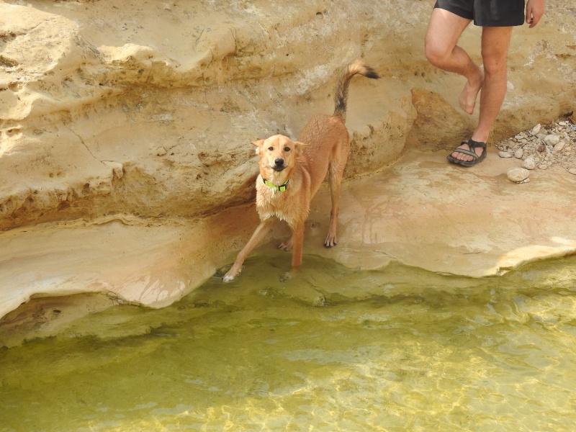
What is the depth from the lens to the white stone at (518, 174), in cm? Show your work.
Edge pixels: (506, 175), (529, 175)
True size parallel to the image plane ≈ 22.8 cm
Size in the image = 529 − 506 = 23 px
Focal length ≈ 650 px
Depth = focal length × true size / size in the image = 650 × 22.8 / 23 = 644.3 cm
